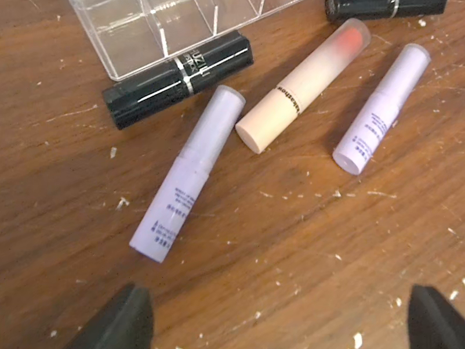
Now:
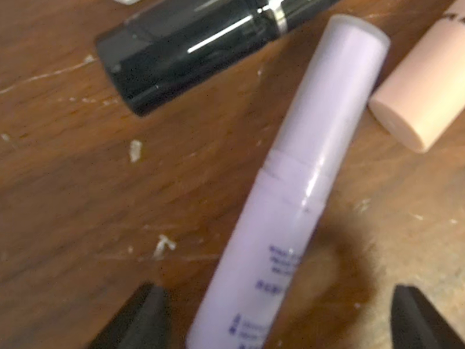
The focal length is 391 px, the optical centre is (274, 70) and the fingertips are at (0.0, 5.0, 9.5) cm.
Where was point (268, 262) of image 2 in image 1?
[173, 195]
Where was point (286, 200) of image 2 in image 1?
[187, 167]
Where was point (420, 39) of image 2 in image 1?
[261, 99]
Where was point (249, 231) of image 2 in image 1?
[167, 183]
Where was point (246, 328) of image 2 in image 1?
[160, 229]
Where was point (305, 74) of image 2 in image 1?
[203, 112]
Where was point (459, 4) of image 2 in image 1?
[280, 83]
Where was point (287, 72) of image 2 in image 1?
[195, 114]
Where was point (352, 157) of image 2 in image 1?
[228, 158]
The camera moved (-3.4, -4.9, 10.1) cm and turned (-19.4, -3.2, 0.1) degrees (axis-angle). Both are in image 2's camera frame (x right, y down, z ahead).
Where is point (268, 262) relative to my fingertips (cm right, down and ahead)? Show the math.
In image 1: (173, 195)
Lens distortion: small
Corrected for the turn = (173, 195) rotated by (19.4, 3.2, -0.1) degrees = (200, 58)
Parallax in y = 58 − 262 = -204 px
Pixels from centre = 58 − 70 = -12 px
Depth = (focal length × move down − pixels from centre × move ahead) / parallax = (391 × (-4.9) − (-12) × 10.1) / (-204) = (-1915.9 − (-121.2)) / (-204) = -1794.7 / (-204) = 8.8 cm
Right of the camera ≈ -0.2 cm
Down from the camera ≈ 4.0 cm
Offset = (right, down, depth) − fingertips = (-0.2, 4.0, 8.8) − (0.0, 5.0, 9.5) = (-0.2, -1.0, -0.7) cm
Between the fingers? maybe
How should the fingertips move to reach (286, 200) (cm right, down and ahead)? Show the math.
In image 1: (187, 167)
Lens distortion: small
Corrected for the turn = (187, 167) rotated by (19.4, 3.2, -0.1) degrees = (212, 32)
Parallax in y = 32 − 200 = -168 px
Pixels from centre = 32 − 70 = -38 px
Depth = (focal length × move down − pixels from centre × move ahead) / parallax = (391 × (-4.9) − (-38) × 10.1) / (-168) = (-1915.9 − (-383.8)) / (-168) = -1532.1 / (-168) = 9.1 cm
Right of the camera ≈ 0.3 cm
Down from the camera ≈ 2.8 cm
Offset = (right, down, depth) − fingertips = (0.3, 2.8, 9.1) − (0.0, 5.0, 9.5) = (0.3, -2.2, -0.4) cm
Between the fingers? no
